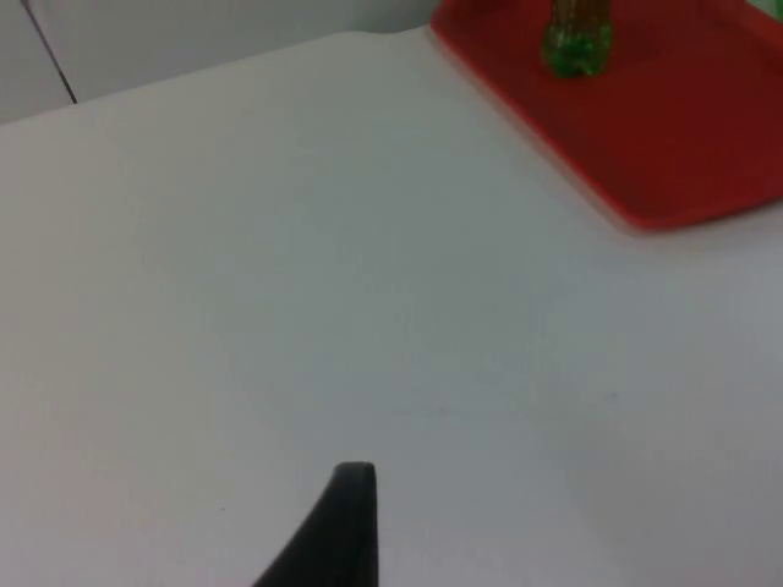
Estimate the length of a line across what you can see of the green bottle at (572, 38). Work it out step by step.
Actual size ~ 5.6 cm
Opposite edges: (543, 38), (611, 38)
Apparent size = 611 - 543 = 68 px
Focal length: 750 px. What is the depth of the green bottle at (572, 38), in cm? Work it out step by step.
Distance from the camera = focal length * actual size / apparent size = 750 * 5.6 / 68 = 61.8 cm
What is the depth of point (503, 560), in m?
0.392
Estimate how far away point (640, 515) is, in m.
0.401
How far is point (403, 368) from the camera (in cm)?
47.6
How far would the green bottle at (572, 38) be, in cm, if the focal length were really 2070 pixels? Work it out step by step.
Distance from the camera = focal length * actual size / apparent size = 2070 * 5.6 / 68 = 170.5 cm
